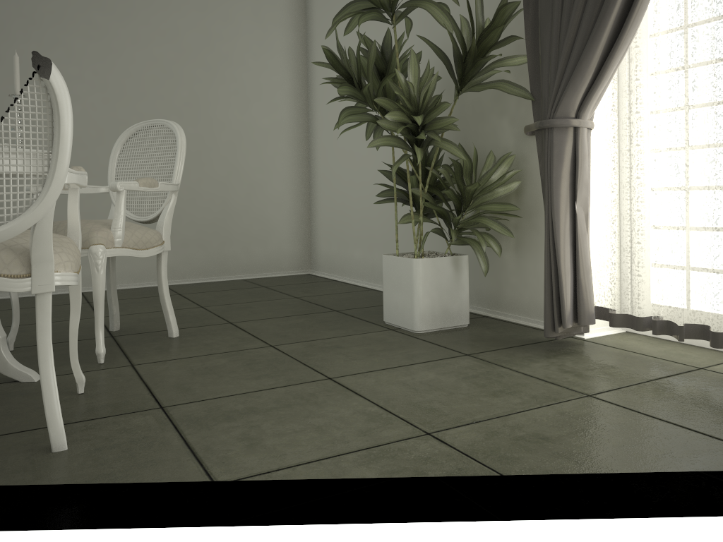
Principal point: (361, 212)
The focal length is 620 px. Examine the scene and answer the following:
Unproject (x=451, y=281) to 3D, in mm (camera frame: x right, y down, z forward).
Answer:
(436, 338, 3018)

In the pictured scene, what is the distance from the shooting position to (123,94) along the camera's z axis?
468cm

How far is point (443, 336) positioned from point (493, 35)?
136 cm

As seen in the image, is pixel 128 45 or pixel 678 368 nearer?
pixel 678 368

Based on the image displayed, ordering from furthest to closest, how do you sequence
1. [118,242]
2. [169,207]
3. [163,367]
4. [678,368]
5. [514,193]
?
[514,193] > [169,207] > [118,242] > [163,367] > [678,368]

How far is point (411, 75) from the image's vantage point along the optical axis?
2766 mm

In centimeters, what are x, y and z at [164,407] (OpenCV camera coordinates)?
(-62, 61, 195)

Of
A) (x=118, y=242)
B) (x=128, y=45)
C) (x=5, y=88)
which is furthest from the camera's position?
(x=128, y=45)

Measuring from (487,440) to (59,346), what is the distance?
81.5 inches

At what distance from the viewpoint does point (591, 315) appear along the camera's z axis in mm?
2490

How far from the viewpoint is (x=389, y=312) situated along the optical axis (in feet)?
10.3

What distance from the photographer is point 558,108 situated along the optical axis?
2.47 m

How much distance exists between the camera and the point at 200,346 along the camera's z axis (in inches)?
109

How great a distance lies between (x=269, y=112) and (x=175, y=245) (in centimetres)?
134

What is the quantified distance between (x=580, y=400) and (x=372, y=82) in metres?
1.70

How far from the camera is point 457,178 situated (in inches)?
118

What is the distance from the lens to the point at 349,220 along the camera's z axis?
15.6 feet

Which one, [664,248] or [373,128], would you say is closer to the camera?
[664,248]

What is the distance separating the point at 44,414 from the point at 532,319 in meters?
2.16

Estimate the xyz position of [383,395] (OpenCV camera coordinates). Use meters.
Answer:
(0.07, 0.60, 2.02)

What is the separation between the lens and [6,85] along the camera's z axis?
4316mm

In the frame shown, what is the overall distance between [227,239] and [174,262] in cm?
46

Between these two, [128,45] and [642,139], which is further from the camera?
[128,45]
